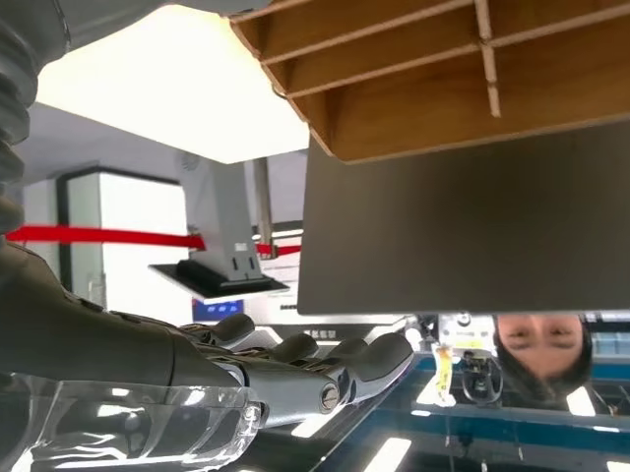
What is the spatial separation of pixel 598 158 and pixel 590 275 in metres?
0.09

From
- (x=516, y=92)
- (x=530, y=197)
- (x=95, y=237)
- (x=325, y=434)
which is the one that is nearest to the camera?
(x=516, y=92)

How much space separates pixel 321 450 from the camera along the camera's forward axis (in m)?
3.96

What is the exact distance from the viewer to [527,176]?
0.31m

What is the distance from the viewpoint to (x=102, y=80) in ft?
1.43

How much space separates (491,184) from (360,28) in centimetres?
18.0

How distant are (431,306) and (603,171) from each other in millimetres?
149

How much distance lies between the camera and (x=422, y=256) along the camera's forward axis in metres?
0.32

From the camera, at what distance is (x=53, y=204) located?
366.1 cm

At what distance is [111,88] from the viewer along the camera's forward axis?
1.493 ft

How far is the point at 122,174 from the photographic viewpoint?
11.786 feet

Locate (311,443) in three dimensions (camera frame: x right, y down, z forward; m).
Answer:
(-0.035, 2.059, 4.153)

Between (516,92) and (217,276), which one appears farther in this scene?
(217,276)

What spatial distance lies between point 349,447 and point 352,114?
14.180 feet

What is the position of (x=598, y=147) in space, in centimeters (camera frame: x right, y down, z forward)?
(19.9, -6.2, 30.0)

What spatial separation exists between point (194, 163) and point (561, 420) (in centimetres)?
405.5

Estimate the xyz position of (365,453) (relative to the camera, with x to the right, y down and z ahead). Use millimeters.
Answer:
(473, 2043, 3941)

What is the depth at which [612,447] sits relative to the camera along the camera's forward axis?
142.48 inches

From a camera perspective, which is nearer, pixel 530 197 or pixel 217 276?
pixel 530 197

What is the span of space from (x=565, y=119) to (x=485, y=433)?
464.4 cm

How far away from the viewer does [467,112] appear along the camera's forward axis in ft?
0.80

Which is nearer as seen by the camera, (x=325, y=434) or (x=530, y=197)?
(x=530, y=197)

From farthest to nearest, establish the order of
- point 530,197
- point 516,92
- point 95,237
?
point 95,237 → point 530,197 → point 516,92
